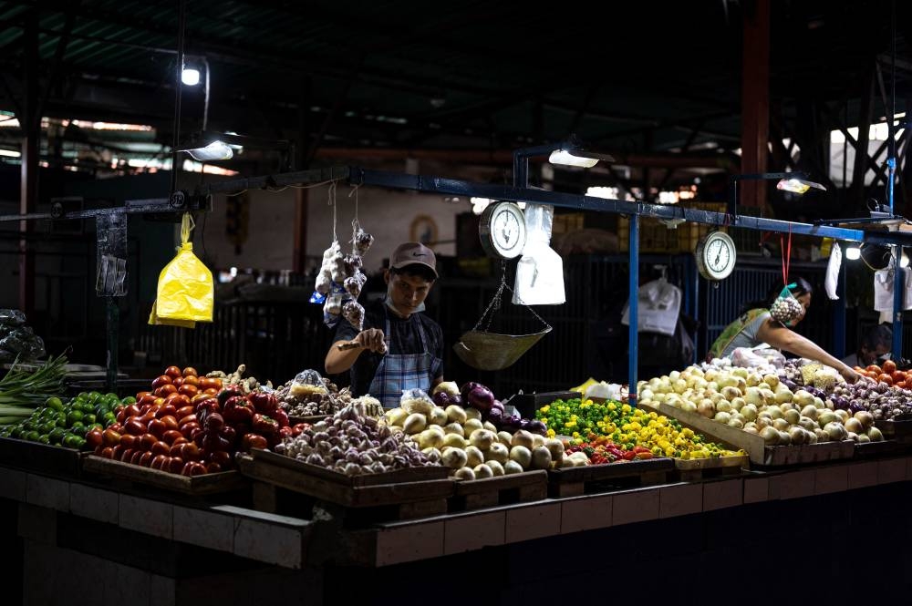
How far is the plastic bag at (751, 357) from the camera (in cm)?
709.4
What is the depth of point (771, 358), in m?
7.211
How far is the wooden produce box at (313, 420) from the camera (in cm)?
430.1
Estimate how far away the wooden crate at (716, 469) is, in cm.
471.1
